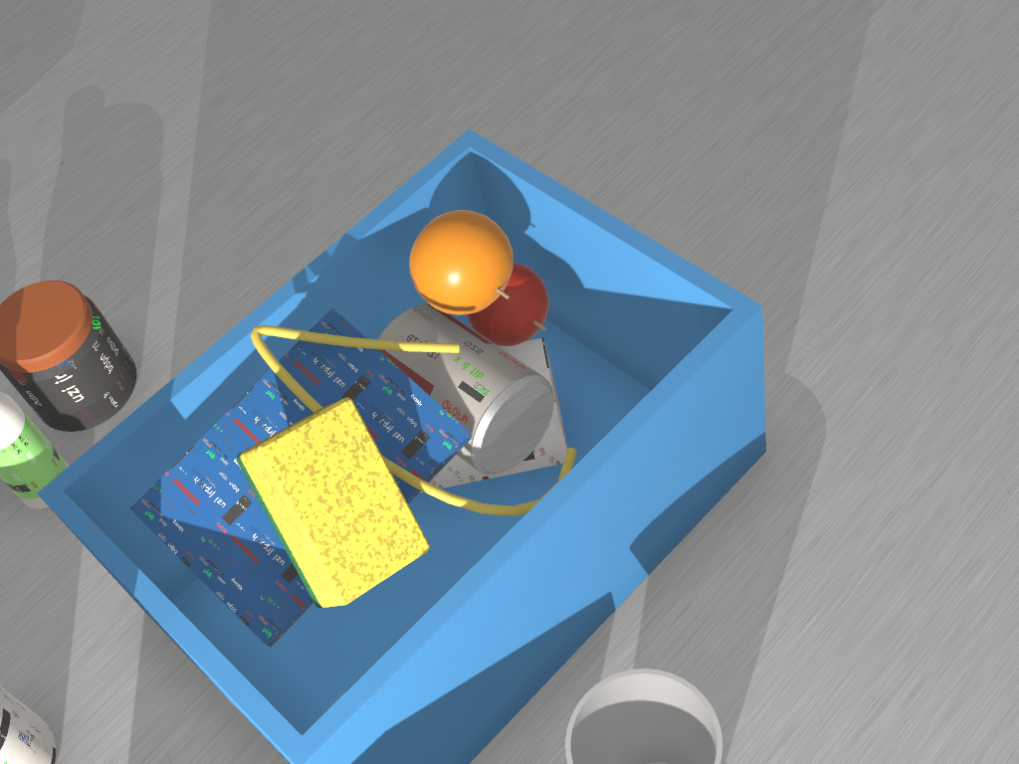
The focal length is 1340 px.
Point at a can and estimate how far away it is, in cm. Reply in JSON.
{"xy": [476, 387], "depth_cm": 84.6}
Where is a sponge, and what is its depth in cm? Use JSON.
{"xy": [333, 503], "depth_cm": 76.5}
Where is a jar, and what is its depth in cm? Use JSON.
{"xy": [64, 356], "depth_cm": 100.0}
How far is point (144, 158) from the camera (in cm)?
123.9
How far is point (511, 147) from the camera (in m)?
1.17
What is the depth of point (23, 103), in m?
1.31
